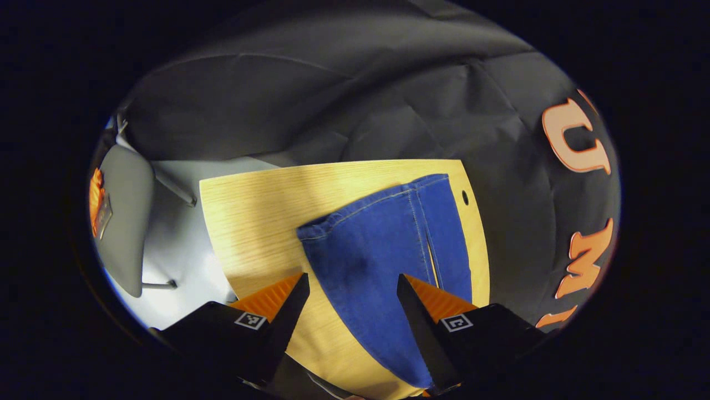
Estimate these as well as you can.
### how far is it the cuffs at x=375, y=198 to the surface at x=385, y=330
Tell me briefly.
Approximately 224 mm.

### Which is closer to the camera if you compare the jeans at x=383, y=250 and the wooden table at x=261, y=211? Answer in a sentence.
The wooden table is the nearer one.

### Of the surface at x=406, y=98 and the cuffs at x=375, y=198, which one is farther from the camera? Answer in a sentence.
The farther one is the surface at x=406, y=98.

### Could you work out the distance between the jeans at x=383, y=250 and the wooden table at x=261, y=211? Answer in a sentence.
My estimate is 163 mm.

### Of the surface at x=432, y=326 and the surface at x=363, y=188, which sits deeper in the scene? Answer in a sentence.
I'd go with the surface at x=363, y=188.

